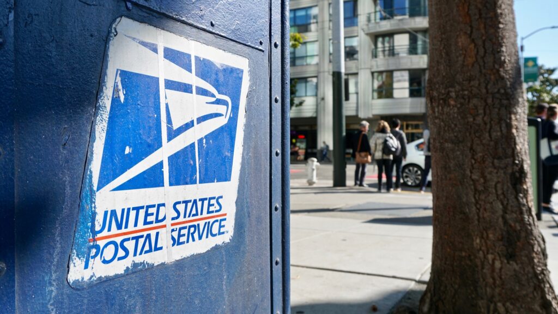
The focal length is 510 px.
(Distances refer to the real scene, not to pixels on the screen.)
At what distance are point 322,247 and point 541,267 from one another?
2.72 m

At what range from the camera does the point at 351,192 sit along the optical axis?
10984 millimetres

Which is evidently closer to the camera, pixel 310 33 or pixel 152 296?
pixel 152 296

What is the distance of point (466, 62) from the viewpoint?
308 cm

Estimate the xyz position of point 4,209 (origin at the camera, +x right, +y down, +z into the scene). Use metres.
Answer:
(-0.55, 0.10, 1.02)

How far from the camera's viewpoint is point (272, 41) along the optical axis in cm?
195

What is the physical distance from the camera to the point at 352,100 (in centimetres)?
3691

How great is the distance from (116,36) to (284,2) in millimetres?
939

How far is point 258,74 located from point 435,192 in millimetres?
1863

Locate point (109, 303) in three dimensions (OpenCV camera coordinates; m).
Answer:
(-0.42, 0.37, 1.28)

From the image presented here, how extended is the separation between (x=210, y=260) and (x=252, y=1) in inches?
36.4

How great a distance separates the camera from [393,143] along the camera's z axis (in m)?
10.8

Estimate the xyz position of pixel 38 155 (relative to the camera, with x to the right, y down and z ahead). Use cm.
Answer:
(-51, 0, 110)

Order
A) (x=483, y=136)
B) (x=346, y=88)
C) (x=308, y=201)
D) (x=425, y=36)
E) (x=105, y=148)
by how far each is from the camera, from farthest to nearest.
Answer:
1. (x=425, y=36)
2. (x=346, y=88)
3. (x=308, y=201)
4. (x=483, y=136)
5. (x=105, y=148)

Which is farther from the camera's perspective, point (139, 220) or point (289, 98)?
point (289, 98)

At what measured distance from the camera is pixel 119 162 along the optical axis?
1.28 meters

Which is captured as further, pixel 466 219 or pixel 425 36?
pixel 425 36

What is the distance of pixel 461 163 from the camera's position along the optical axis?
10.1 ft

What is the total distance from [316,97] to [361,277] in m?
34.0

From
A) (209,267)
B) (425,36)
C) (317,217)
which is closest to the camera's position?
(209,267)

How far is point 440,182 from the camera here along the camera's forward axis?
3201mm

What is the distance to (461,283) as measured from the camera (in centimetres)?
308

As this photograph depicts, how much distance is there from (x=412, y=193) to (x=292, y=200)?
9.48 ft
